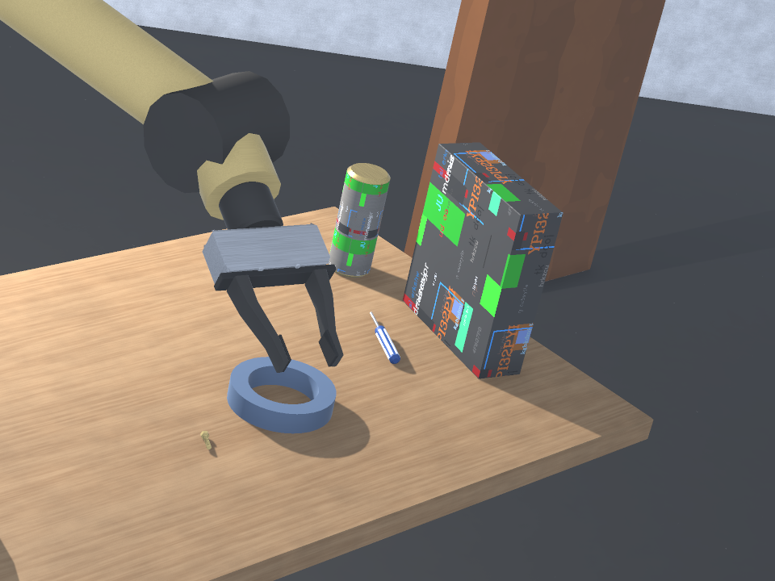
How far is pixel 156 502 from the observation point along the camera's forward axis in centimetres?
175.1

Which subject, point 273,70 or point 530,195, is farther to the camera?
point 273,70

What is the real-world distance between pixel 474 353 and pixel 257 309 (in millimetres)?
666

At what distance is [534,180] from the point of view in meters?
3.991

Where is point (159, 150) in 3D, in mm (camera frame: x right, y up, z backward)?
(-192, 118, -1548)

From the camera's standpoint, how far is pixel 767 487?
3602 millimetres

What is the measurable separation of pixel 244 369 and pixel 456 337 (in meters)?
0.285

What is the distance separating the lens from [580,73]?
392.1 cm

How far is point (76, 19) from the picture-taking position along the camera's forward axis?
153.6cm

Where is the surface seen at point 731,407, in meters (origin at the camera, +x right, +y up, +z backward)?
(0.721, -0.247, -3.861)

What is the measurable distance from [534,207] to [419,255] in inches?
8.23

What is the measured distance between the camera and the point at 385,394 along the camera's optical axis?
2.013m

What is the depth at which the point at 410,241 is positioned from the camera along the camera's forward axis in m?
3.895

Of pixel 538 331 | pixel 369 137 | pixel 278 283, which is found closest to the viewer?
pixel 278 283

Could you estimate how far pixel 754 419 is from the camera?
12.590 ft

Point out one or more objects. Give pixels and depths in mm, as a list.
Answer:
- box (481, 258): 2062 mm
- screwdriver (386, 342): 2092 mm

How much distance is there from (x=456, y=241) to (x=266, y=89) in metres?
0.576

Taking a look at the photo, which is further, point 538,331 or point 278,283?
point 538,331
